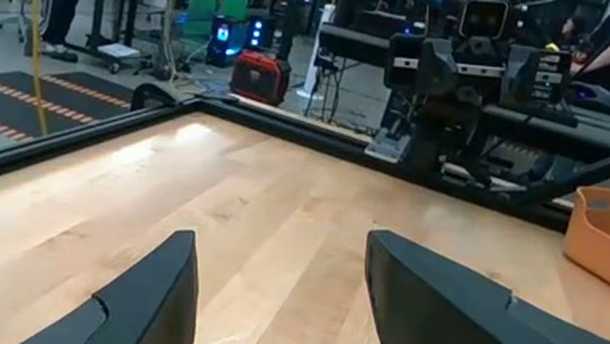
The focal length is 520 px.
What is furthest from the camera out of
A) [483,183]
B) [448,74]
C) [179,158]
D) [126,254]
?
[483,183]

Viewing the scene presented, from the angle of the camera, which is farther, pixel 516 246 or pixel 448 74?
pixel 516 246

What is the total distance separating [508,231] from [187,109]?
1.645ft

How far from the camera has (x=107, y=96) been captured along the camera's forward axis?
3.452 meters

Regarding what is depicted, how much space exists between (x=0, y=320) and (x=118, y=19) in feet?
13.935

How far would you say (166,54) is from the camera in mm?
4158

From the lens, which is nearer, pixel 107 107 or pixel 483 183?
pixel 483 183

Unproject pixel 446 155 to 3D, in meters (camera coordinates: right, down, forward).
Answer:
(0.208, -0.025, 0.810)

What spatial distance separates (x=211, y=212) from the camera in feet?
1.727

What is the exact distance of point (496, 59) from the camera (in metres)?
0.595

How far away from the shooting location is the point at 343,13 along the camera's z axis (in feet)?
4.440

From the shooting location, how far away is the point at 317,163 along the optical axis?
2.523ft

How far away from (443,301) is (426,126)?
71.6 centimetres

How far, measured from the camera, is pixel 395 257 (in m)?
0.093

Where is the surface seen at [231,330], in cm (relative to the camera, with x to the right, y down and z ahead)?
(-5.3, 11.3, 36.6)

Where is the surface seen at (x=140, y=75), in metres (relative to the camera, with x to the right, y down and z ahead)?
(-1.336, -0.785, 4.052)

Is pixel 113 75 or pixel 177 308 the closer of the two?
pixel 177 308

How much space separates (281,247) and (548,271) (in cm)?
33.0

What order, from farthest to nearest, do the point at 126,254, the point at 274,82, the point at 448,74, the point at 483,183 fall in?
the point at 274,82
the point at 483,183
the point at 448,74
the point at 126,254

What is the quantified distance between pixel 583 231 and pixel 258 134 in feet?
1.470

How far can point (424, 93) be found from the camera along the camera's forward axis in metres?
0.598

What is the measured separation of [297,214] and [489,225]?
287mm

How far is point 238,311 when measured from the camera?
15.33 inches
